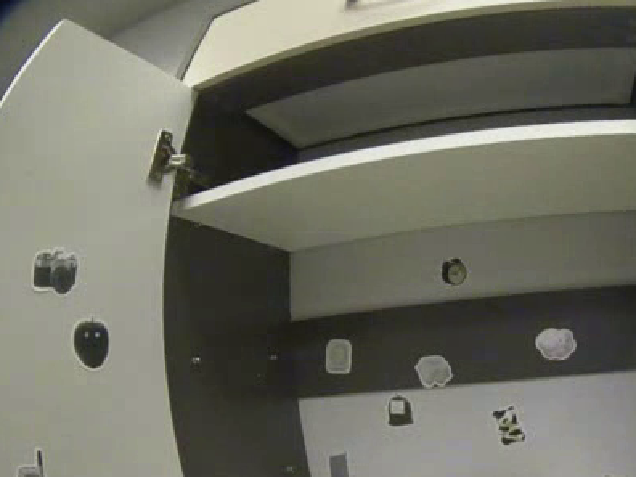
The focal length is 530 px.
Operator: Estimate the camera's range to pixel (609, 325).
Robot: about 54cm
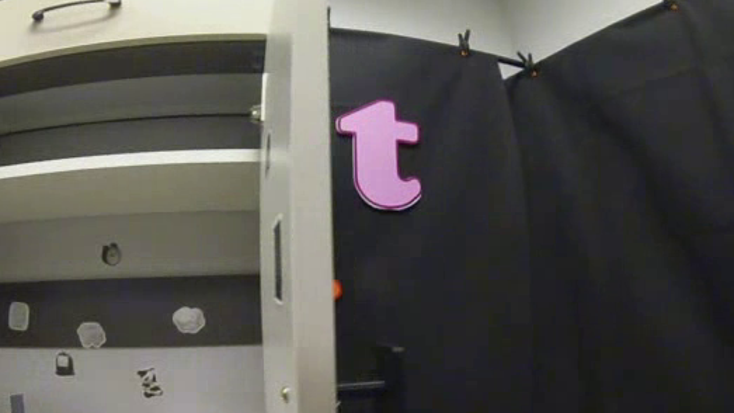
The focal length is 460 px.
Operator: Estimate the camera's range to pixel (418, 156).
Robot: about 102cm
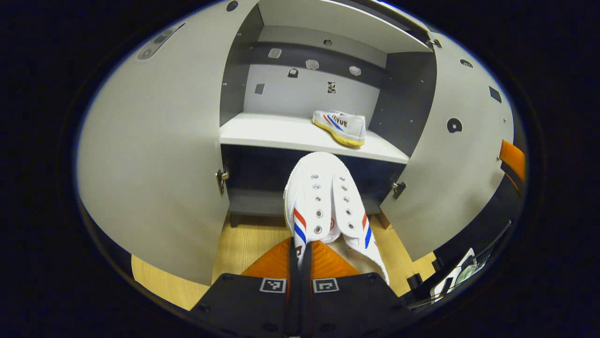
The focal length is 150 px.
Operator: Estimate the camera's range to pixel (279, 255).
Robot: about 9cm
